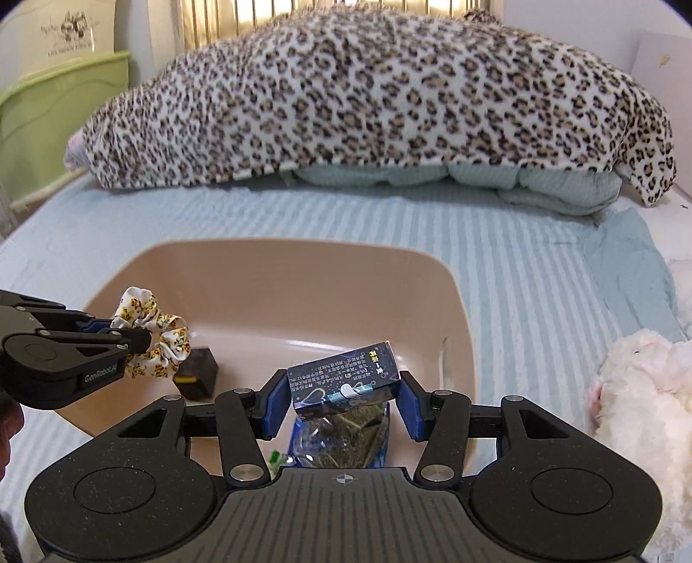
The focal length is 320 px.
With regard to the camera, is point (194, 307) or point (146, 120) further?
point (146, 120)

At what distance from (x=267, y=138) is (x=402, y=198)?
0.907 ft

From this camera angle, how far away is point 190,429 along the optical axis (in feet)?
0.272

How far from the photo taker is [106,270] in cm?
42.8

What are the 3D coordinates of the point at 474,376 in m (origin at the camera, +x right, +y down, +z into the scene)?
(0.068, 0.039, 0.159)

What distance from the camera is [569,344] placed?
304 millimetres

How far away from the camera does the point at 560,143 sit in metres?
0.407

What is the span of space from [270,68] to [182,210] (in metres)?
0.323

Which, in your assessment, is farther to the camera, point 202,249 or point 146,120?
point 146,120

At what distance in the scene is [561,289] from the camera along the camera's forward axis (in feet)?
1.217

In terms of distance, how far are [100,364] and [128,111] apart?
2.643ft

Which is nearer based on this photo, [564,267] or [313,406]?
[313,406]

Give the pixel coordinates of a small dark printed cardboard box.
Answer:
[344,379]

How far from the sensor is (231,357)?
1.043ft

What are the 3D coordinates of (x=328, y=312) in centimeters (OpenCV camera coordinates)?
(-1.6, 0.8, 30.5)

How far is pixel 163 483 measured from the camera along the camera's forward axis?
1.91 inches

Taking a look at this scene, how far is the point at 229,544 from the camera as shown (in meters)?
0.038

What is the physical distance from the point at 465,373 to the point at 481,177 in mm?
513
